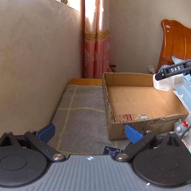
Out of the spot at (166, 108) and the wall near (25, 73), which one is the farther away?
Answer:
spot at (166, 108)
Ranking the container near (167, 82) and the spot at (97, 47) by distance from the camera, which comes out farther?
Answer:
spot at (97, 47)
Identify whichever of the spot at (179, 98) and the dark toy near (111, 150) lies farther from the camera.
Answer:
spot at (179, 98)
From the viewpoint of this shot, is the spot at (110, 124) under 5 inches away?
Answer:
no
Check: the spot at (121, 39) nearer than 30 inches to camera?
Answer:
no
